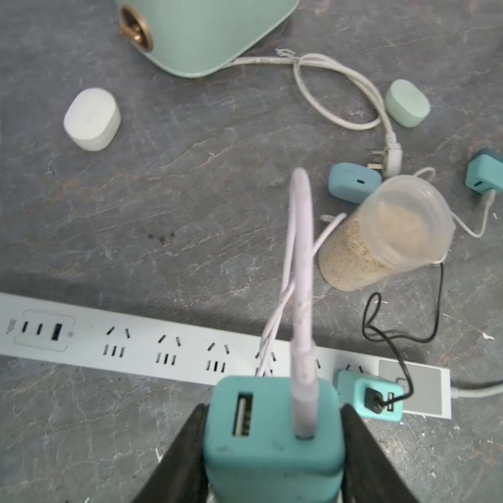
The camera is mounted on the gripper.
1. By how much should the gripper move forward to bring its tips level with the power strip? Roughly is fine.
about 11 cm
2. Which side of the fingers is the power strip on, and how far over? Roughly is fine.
21 cm to the left
